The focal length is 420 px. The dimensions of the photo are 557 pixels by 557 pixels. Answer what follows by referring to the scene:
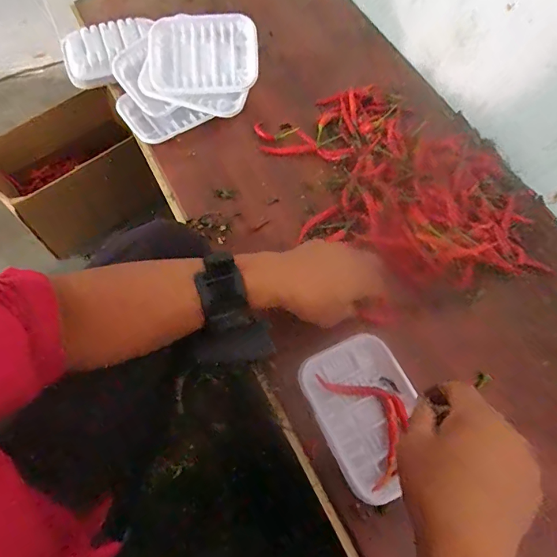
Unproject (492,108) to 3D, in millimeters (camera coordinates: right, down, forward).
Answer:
(272, -218, 557)

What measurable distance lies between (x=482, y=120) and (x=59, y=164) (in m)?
0.683

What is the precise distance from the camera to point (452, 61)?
1.867 feet

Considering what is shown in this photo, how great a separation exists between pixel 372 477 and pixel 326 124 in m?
0.418

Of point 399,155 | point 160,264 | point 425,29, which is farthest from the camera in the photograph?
point 425,29

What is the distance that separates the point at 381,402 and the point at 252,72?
418 mm

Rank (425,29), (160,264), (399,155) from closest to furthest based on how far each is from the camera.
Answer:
(160,264)
(399,155)
(425,29)

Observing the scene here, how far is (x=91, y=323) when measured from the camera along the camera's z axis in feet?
1.056

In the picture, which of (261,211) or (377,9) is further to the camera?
(377,9)

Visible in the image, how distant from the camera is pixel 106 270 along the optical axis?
338mm

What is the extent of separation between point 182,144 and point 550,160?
17.16 inches

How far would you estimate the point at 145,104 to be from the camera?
20.60 inches

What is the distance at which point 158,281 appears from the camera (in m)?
0.347

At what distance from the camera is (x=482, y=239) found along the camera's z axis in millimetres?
483

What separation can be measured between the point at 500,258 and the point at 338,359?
0.218m

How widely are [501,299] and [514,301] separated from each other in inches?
0.51

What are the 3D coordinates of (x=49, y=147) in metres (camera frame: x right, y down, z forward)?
(-0.401, -0.229, 0.708)

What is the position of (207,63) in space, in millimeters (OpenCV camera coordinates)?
(-92, -274, 530)

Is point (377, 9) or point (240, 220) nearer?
point (240, 220)

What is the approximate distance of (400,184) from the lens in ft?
1.631

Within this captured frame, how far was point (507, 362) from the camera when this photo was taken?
0.446 metres

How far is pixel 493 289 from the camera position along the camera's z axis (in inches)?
18.56

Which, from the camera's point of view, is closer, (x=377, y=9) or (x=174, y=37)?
(x=174, y=37)
